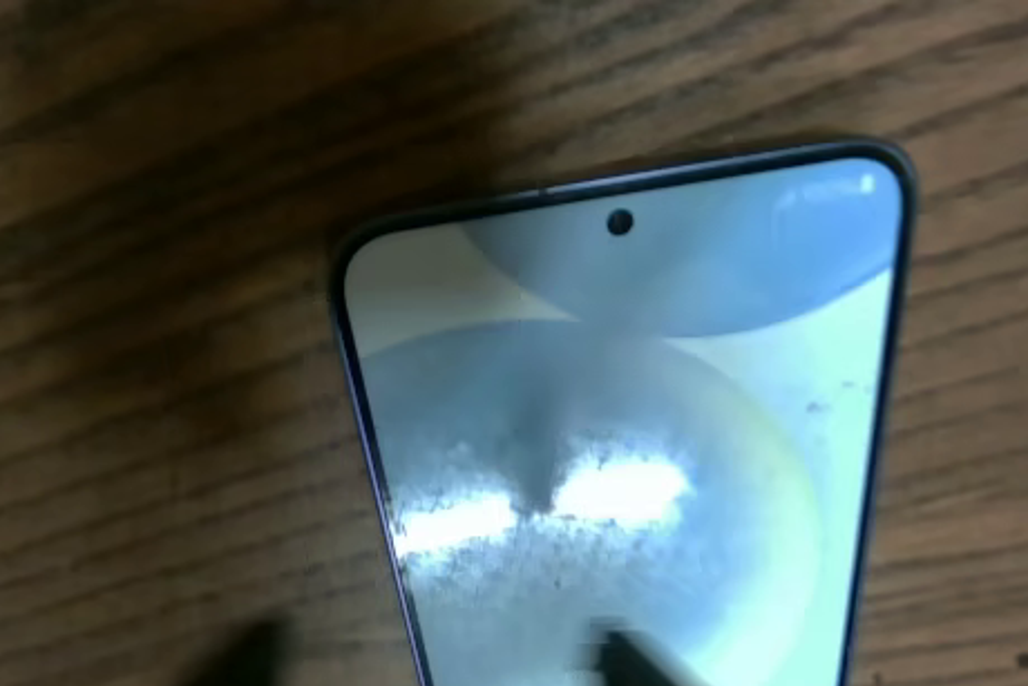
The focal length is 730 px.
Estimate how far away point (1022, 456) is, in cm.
12.0
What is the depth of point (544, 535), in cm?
11.2
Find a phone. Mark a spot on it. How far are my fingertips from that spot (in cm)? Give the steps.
Where the fingertips would meet: at (441, 660), depth ≈ 9.5 cm
Phone: at (617, 334), depth ≈ 9.8 cm
Ahead = object depth - fingertip depth = 9.8 - 9.5 = 0.3 cm
Right of the fingertips ≈ 2.4 cm
Down from the fingertips ≈ -4.3 cm
Straight-line distance = √(ahead² + right² + down²) = √(0.3² + 2.4² + (-4.3)²) = 4.9 cm
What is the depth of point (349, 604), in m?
0.13
